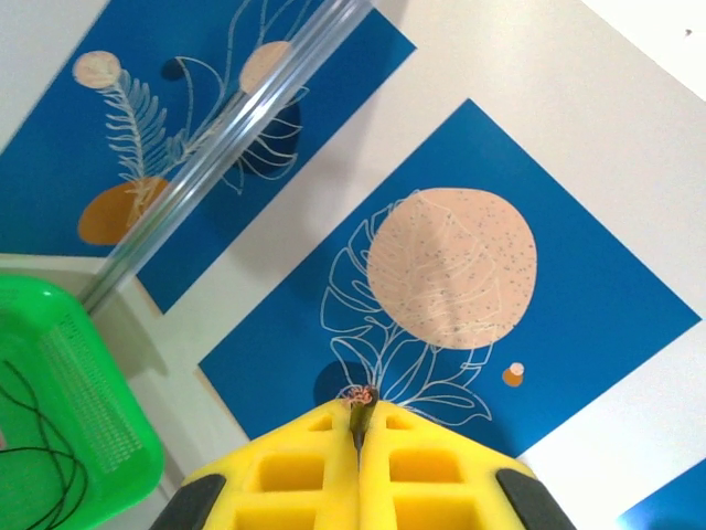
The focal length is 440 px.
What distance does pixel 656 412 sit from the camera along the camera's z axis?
21.14 inches

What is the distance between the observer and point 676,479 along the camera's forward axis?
0.53 m

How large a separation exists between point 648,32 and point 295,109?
0.50 m

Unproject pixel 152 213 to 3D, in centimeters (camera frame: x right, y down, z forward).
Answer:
(-35.0, -8.8, 75.1)

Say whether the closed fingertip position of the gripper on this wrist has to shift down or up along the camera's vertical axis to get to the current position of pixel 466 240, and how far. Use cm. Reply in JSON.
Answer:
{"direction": "up", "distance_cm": 6.9}

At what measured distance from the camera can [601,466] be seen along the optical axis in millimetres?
554

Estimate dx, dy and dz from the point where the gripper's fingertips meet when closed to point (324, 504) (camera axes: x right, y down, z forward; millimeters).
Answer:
(-5, -3, -36)

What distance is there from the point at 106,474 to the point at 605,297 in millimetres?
722

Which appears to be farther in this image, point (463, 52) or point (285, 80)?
point (285, 80)

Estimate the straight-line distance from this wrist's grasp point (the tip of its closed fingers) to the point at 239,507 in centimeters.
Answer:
4.0

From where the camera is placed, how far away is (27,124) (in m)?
0.49

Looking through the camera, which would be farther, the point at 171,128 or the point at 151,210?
the point at 151,210

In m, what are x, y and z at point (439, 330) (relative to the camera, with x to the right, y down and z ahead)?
(0.124, 0.095, 0.625)

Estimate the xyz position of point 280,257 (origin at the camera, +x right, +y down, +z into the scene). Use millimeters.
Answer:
(-119, -11, 707)

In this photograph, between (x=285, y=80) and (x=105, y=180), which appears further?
(x=285, y=80)

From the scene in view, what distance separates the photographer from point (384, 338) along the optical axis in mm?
650

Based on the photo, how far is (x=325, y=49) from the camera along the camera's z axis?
681 mm

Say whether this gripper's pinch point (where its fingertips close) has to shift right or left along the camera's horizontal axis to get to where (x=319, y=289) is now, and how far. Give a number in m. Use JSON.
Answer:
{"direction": "left", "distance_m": 0.056}

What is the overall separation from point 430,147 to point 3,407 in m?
0.69

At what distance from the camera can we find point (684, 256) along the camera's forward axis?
0.54m

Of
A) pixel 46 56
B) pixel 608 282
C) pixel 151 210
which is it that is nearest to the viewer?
pixel 46 56

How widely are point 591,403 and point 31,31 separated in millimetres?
762

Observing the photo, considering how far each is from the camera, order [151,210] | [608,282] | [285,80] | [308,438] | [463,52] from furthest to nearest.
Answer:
1. [151,210]
2. [285,80]
3. [463,52]
4. [608,282]
5. [308,438]

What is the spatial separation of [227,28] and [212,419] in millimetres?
605

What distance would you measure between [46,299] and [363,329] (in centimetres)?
49.0

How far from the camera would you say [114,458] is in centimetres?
61.1

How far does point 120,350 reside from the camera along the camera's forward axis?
0.80 meters
